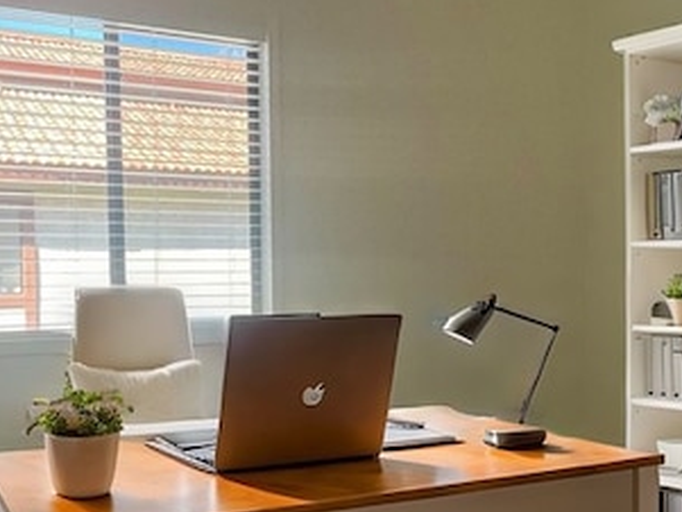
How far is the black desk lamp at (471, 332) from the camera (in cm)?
200.6
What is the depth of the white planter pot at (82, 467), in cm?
165.0
